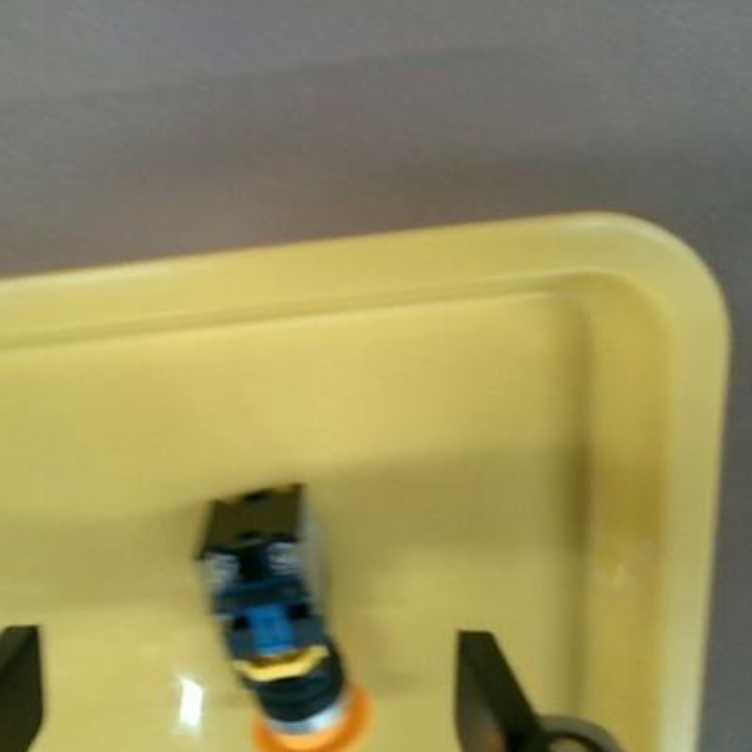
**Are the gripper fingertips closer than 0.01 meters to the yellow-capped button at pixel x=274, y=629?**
No.

